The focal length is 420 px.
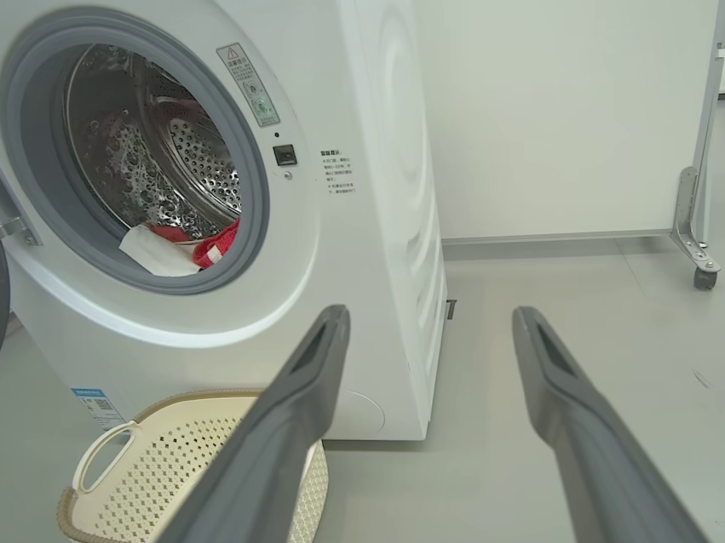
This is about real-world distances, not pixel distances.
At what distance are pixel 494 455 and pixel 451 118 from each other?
0.708 meters

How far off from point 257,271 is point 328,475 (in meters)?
0.317

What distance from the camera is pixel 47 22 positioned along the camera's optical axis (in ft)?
1.545

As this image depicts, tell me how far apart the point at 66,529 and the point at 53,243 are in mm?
355

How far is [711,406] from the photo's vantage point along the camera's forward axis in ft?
1.765

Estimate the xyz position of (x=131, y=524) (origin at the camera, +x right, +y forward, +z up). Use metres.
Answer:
(-0.299, 0.540, -0.329)

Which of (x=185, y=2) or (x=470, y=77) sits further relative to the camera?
(x=470, y=77)

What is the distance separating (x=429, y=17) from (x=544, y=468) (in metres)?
0.854

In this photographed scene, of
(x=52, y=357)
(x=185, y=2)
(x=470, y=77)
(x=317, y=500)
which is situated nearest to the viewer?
(x=185, y=2)

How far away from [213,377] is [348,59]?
452 millimetres

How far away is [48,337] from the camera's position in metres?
0.663

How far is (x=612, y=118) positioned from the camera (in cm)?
84.5

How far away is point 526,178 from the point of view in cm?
94.3

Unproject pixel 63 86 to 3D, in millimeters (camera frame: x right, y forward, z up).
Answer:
(-386, 604, 239)

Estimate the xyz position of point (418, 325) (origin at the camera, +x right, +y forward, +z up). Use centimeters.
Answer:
(8.1, 58.6, -7.7)

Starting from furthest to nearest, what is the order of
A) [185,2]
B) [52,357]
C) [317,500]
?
[52,357]
[317,500]
[185,2]

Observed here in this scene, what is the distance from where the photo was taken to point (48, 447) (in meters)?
0.799

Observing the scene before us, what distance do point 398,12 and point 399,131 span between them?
0.524 ft

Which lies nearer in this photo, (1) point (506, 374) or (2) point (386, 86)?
(2) point (386, 86)

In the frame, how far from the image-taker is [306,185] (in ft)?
1.512

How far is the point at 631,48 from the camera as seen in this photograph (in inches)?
30.89

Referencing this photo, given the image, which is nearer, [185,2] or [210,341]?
[185,2]

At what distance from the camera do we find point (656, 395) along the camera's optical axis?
22.93 inches
